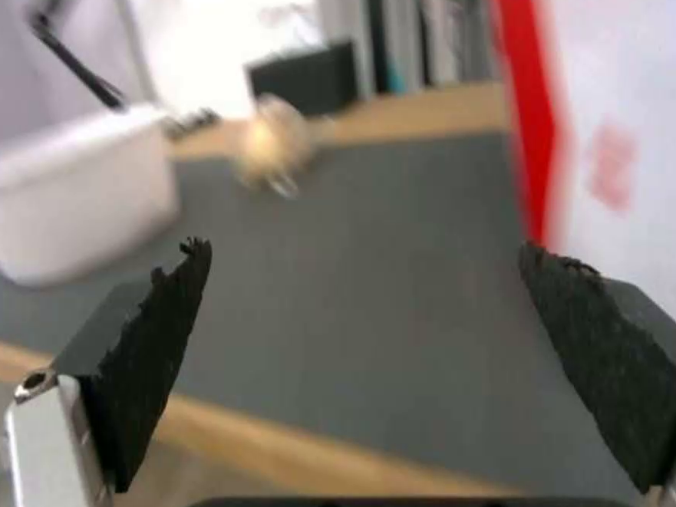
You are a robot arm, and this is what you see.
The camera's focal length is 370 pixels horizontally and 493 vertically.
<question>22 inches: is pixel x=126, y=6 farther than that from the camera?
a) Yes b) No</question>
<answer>a</answer>
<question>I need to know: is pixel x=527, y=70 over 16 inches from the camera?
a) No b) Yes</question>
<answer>a</answer>
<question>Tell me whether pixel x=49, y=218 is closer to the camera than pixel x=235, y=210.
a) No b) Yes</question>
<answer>b</answer>
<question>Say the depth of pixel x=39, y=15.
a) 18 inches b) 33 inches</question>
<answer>b</answer>
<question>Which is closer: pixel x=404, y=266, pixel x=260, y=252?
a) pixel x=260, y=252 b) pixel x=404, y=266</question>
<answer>b</answer>
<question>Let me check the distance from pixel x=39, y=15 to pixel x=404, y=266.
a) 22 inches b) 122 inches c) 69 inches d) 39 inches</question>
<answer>d</answer>
